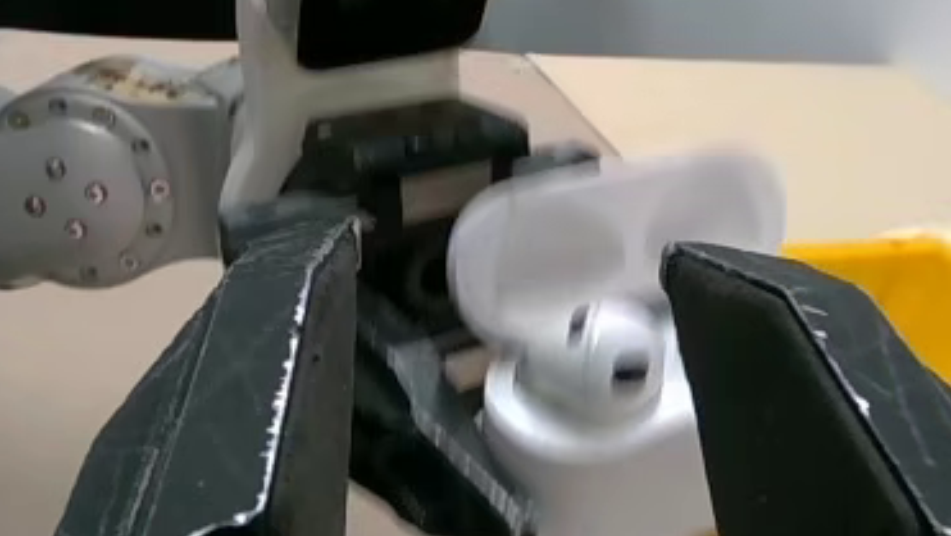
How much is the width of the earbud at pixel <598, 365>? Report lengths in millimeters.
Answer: 16 mm.
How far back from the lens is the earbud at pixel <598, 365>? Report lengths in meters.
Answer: 0.124 m.
